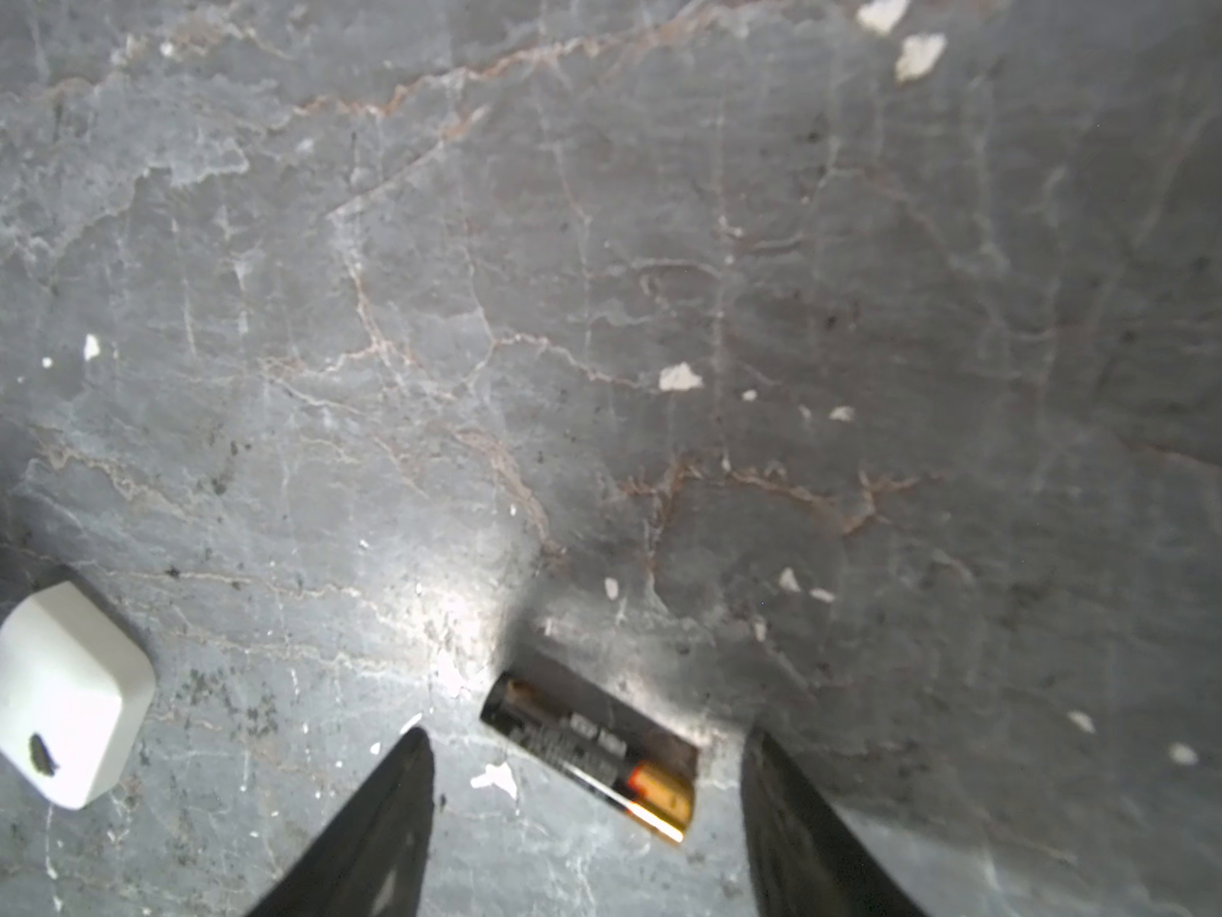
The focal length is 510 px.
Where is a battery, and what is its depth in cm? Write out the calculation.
Location: (606, 759)
Opposite edges: (499, 679), (693, 805)
Size in the image = √((693 - 499)² + (805 - 679)²) = 231 px
Actual size ≈ 4.4 cm
Distance from the camera = focal length · actual size / size in the image = 510 · 4.4 / 231 = 9.7 cm
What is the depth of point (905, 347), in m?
0.078
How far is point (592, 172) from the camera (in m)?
0.085
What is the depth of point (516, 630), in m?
0.105
